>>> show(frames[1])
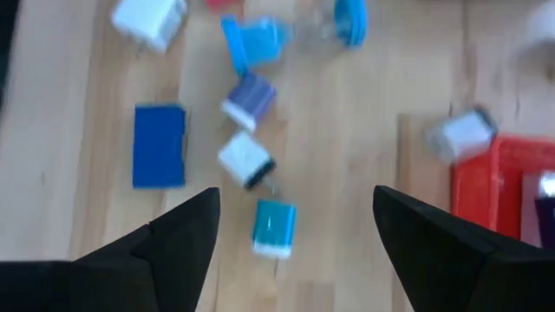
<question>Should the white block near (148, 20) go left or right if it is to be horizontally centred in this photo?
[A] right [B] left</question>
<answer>A</answer>
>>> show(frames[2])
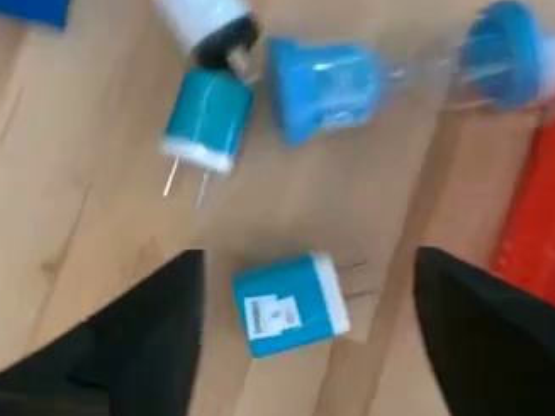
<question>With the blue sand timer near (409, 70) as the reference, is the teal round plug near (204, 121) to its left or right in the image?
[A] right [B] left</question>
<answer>B</answer>
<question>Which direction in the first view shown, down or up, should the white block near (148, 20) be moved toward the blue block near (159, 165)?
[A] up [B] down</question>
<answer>B</answer>
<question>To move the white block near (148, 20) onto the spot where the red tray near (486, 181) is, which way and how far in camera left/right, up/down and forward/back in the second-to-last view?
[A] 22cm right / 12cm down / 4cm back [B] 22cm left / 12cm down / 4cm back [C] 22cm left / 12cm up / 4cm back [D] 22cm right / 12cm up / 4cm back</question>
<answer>A</answer>
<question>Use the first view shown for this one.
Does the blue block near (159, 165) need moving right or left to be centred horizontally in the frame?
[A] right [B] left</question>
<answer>A</answer>
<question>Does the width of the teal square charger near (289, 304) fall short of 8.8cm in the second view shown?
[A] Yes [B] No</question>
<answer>A</answer>
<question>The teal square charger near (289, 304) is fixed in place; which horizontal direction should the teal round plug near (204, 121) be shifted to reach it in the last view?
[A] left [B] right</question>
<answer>B</answer>
